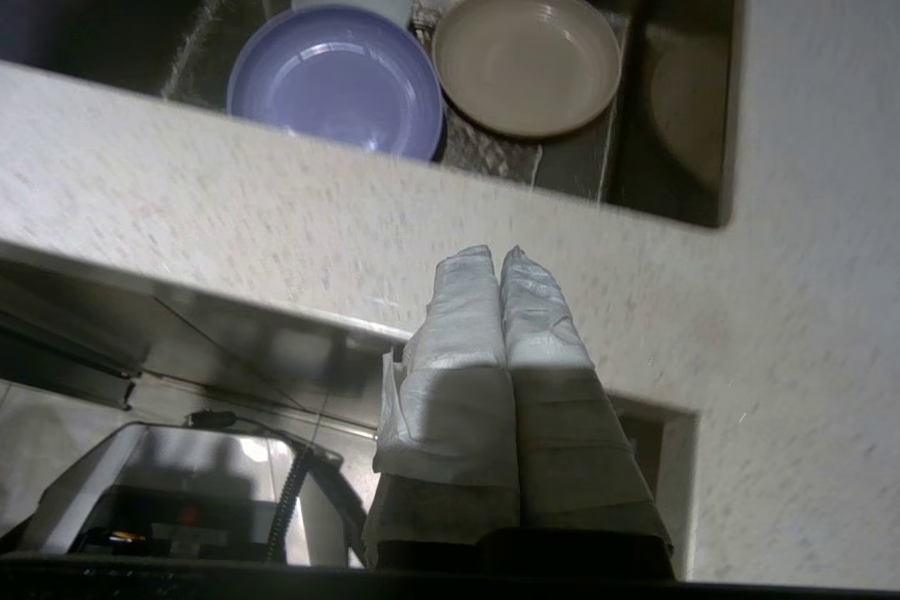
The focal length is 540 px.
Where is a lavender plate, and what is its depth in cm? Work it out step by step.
Pixel: (336, 78)
Opposite edges: (240, 53), (441, 97)
Apparent size = sqrt((441 - 240)^2 + (97 - 53)^2) = 206 px
Physical size ≈ 18.6 cm
Depth = focal length * physical size / apparent size = 540 * 18.6 / 206 = 48.8 cm
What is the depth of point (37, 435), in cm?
104.4
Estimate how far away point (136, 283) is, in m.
0.28
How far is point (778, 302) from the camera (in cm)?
27.7
